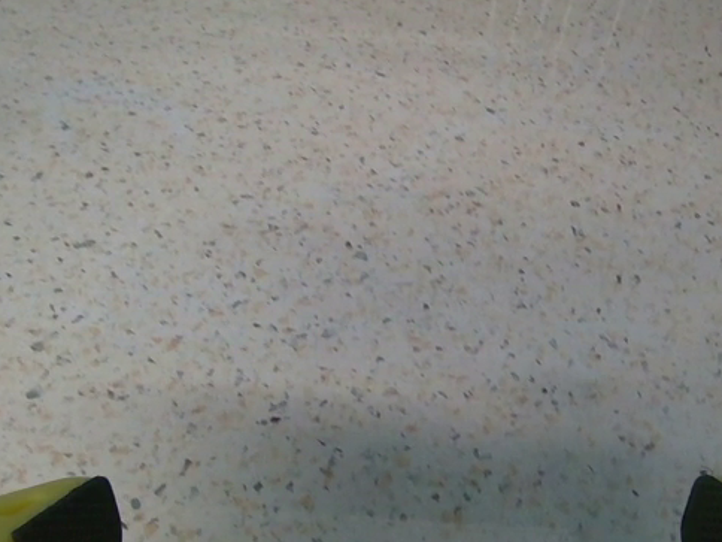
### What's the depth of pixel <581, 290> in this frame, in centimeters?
The depth is 20.5 centimeters.

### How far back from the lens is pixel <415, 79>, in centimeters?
About 28.8 centimeters from the camera.

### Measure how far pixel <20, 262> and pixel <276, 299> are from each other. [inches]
Around 3.7 inches, point to point.

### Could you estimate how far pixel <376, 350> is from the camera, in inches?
Roughly 7.5 inches from the viewpoint.

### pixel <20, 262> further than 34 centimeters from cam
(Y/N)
N

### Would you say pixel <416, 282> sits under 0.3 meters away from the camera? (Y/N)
Y

